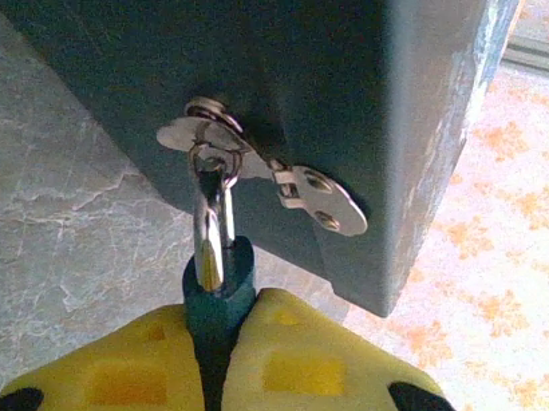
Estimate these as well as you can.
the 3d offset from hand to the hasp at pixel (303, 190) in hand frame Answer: 1.4 centimetres right, 2.5 centimetres up and 0.5 centimetres forward, gripper frame.
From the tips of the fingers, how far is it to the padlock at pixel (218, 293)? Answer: roughly 1.9 centimetres
